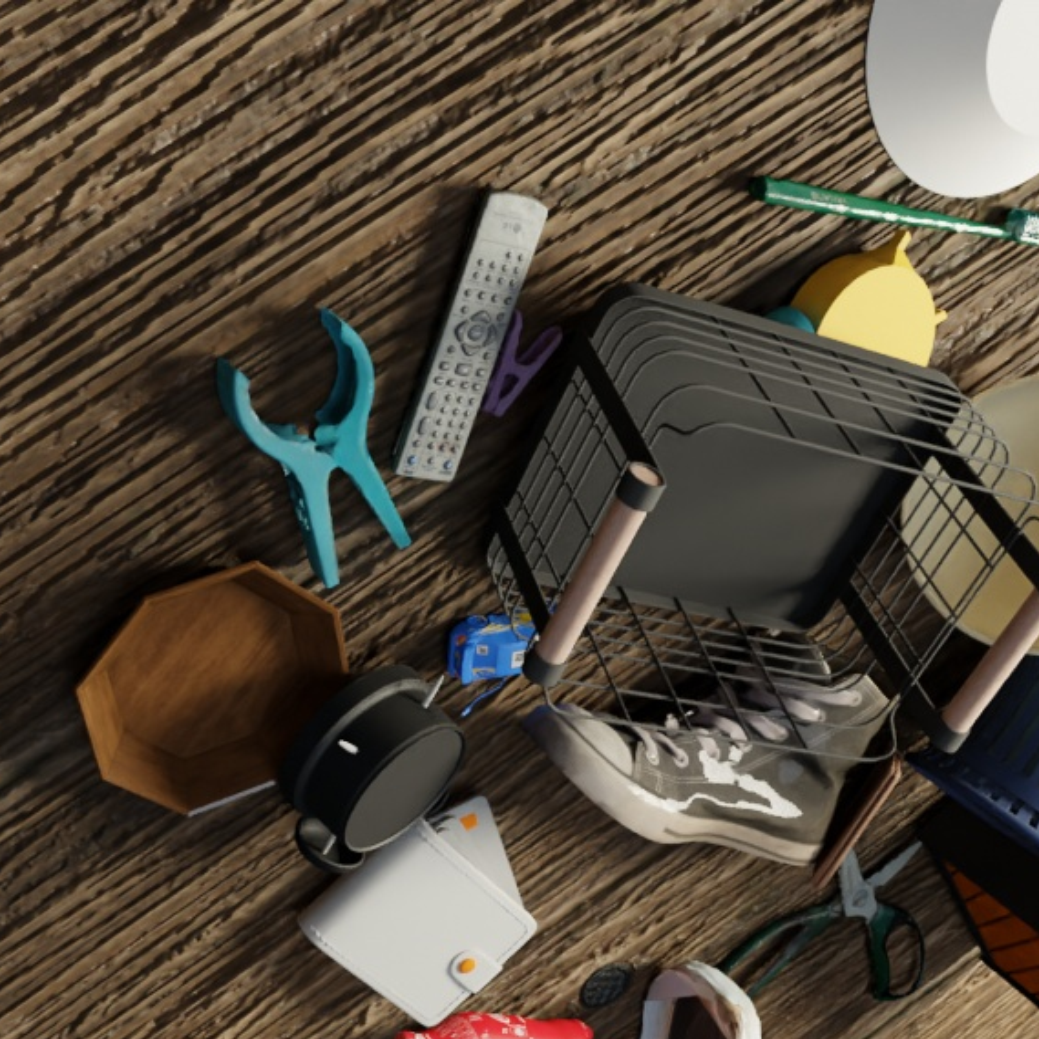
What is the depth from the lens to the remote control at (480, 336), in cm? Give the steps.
Opposite edges: (519, 195), (420, 479)
True size across the line of sight ≈ 13.5 cm
Size in the image = √((519 - 420)² + (479 - 195)²) = 301 px
Focal length ≈ 1680 px
Depth = focal length × true size / size in the image = 1680 × 13.5 / 301 = 75.3 cm
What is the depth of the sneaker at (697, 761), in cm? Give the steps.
Opposite edges: (525, 723), (885, 723)
True size across the line of sight ≈ 19.4 cm
Size in the image = 885 - 525 = 360 px
Depth = focal length × true size / size in the image = 1680 × 19.4 / 360 = 90.5 cm
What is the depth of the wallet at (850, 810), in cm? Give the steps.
Opposite edges: (898, 746), (812, 877)
True size across the line of sight ≈ 9.4 cm
Size in the image = √((898 - 812)² + (877 - 746)²) = 157 px
Depth = focal length × true size / size in the image = 1680 × 9.4 / 157 = 100.6 cm
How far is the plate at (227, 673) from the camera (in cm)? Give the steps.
Opposite edges: (287, 577), (132, 794)
True size across the line of sight ≈ 12.3 cm
Size in the image = √((287 - 132)² + (794 - 577)²) = 267 px
Depth = focal length × true size / size in the image = 1680 × 12.3 / 267 = 77.4 cm
